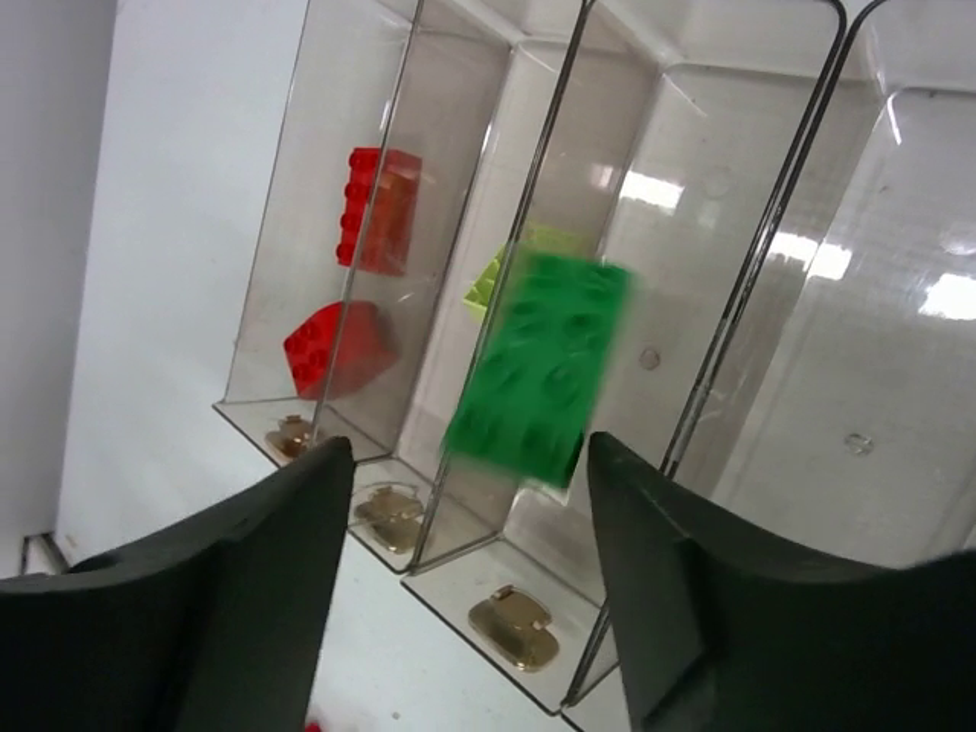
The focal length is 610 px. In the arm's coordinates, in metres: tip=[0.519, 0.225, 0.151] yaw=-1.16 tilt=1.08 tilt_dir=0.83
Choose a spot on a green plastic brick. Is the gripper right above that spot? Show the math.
Green plastic brick: pixel (523, 412)
Going straight down, the gripper lands at: (471, 448)
Offset right in the image ~ 0.009 m
Offset up in the image ~ 0.008 m
Image right, in the arm's axes = (cos(yaw), sin(yaw)) = (cos(-1.16), sin(-1.16)) = (0.399, -0.917)
Image up, in the arm's axes = (-sin(yaw), cos(yaw)) = (0.917, 0.399)
Move = offset right * image right + offset up * image up = 0.009 * (0.399, -0.917) + 0.008 * (0.917, 0.399) = (0.011, -0.005) m
New position = tip + move = (0.519, 0.225) + (0.011, -0.005) = (0.530, 0.220) m
Distance to move = sqrt(0.011**2 + (-0.005)**2) = 0.012 m
Lined up (within 0.02 m)? 0.012 < 0.02, so yes
